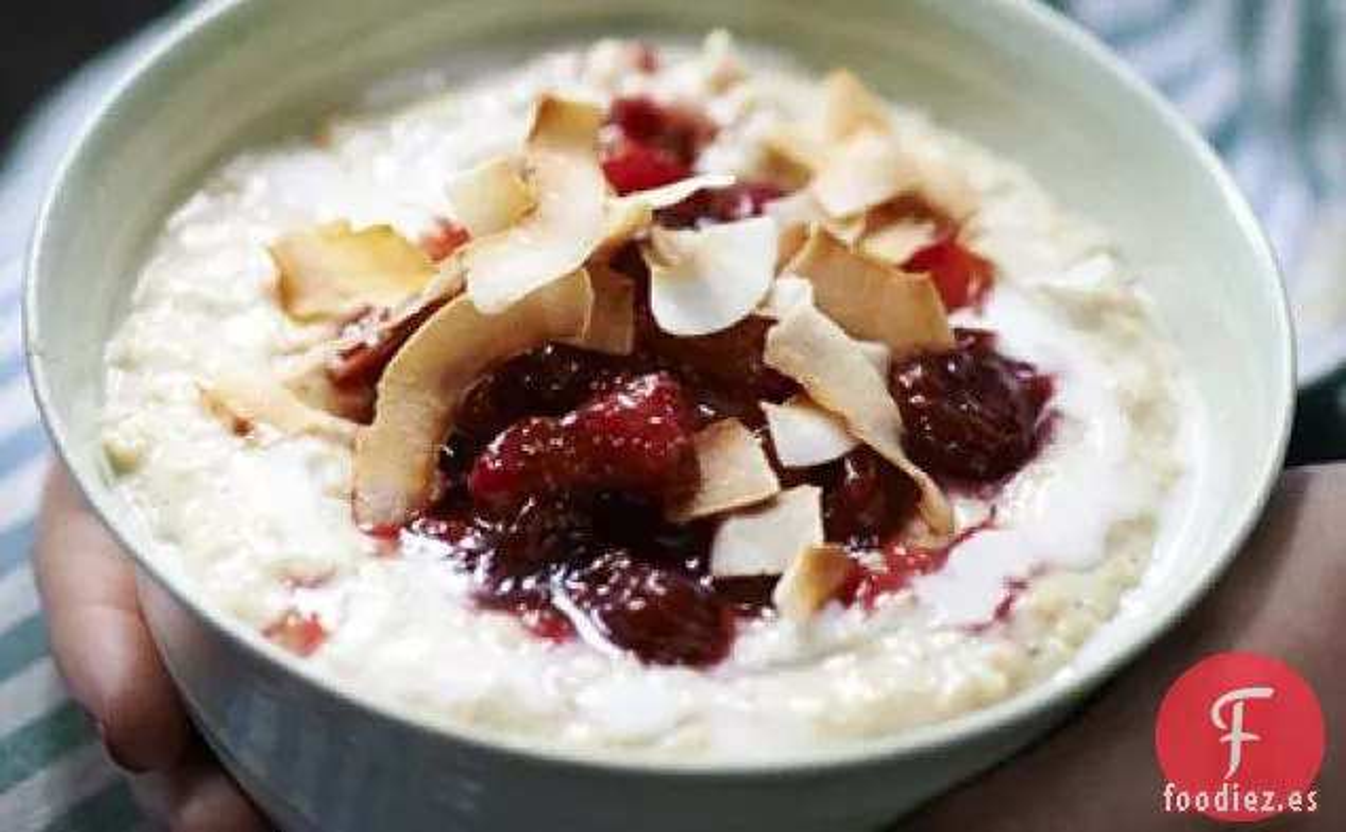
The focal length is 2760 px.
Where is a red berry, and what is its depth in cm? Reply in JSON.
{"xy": [593, 449], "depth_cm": 30.4}
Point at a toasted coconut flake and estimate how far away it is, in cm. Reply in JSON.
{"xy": [443, 388], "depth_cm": 31.2}
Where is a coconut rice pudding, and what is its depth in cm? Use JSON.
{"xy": [646, 407], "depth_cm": 30.6}
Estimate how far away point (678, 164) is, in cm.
36.2
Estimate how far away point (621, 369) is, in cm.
31.8
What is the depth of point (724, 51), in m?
0.381
